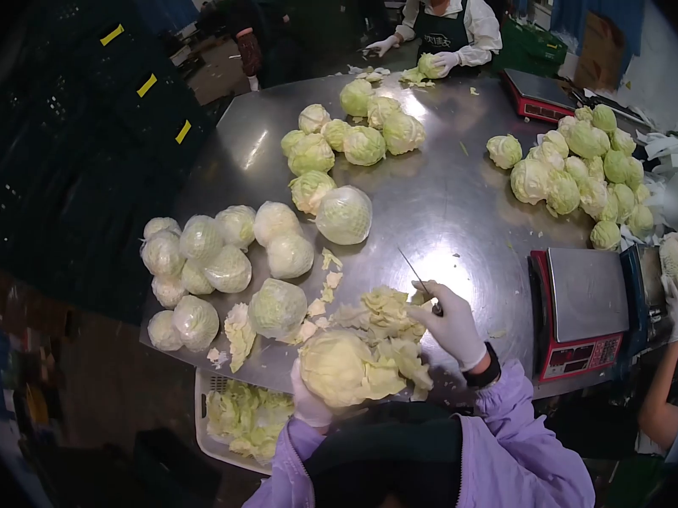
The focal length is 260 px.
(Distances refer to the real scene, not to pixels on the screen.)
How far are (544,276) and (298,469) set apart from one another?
602 mm

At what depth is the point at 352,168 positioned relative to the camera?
79.8 cm

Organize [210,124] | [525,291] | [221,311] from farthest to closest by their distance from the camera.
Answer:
1. [210,124]
2. [221,311]
3. [525,291]

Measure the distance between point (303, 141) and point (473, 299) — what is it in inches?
24.23

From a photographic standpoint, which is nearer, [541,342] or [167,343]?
[541,342]

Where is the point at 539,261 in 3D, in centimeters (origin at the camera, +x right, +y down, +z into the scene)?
(48.5, 2.0, 49.3)

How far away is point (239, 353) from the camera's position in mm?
590

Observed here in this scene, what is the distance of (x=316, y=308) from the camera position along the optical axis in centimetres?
62.8

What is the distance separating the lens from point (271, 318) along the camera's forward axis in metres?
0.52

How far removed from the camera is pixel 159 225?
2.412ft

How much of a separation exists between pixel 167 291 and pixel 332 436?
24.09 inches

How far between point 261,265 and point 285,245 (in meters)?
0.16

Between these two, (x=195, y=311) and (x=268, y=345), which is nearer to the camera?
(x=195, y=311)

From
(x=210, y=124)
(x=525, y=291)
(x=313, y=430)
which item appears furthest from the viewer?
(x=210, y=124)

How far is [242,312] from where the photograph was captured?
2.152ft

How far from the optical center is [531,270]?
53.1 centimetres

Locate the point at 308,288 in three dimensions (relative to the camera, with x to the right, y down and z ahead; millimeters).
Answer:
(-77, 88, 661)

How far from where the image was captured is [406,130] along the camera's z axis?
668 mm

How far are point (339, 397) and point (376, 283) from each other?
1.123 feet

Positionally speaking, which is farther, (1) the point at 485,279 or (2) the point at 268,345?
(2) the point at 268,345

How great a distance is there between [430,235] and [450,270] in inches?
4.32

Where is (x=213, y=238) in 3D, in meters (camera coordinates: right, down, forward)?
(-0.303, -0.037, 0.580)

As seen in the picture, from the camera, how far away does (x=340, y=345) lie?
322mm
